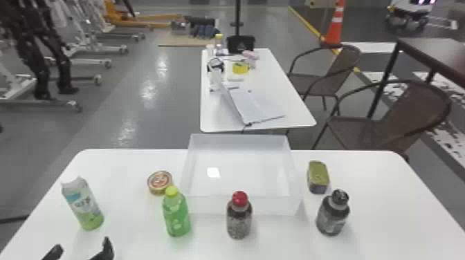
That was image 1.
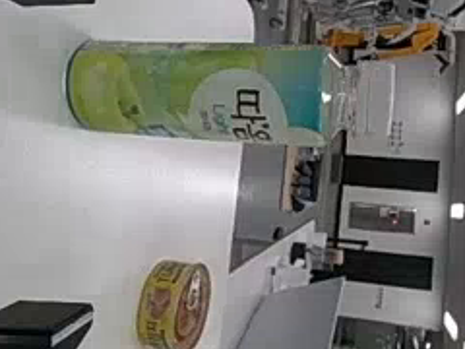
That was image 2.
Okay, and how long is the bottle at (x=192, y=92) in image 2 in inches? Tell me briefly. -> Roughly 6.2 inches.
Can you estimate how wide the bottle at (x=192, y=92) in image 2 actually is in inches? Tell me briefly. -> About 2.0 inches.
